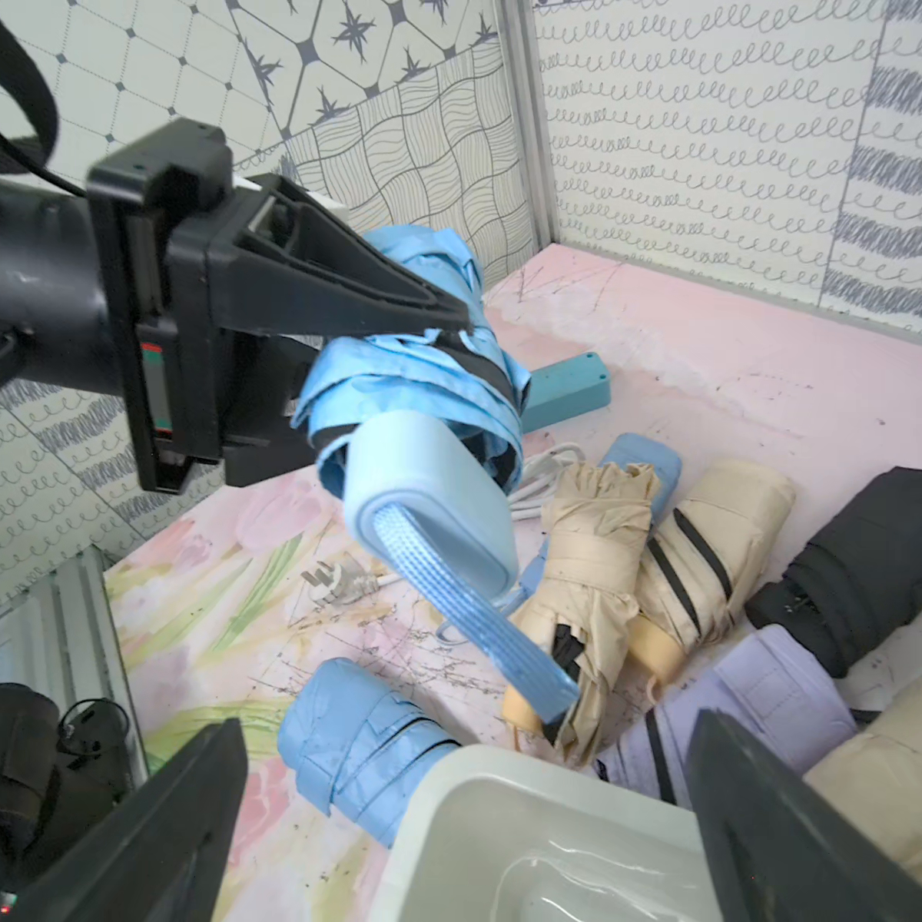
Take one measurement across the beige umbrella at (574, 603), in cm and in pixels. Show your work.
True size ≈ 5.9 cm
Edge pixels: (535, 593), (630, 619)
Size in the image = √((630 − 535)² + (619 − 593)²) = 98 px
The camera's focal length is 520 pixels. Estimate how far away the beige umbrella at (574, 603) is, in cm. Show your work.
Distance = focal length × true size / size in the image = 520 × 5.9 / 98 = 31.3 cm
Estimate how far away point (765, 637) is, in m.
0.302
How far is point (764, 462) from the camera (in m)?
0.434
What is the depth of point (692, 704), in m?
0.290
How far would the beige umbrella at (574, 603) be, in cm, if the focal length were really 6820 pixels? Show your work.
Distance = focal length × true size / size in the image = 6820 × 5.9 / 98 = 410.6 cm
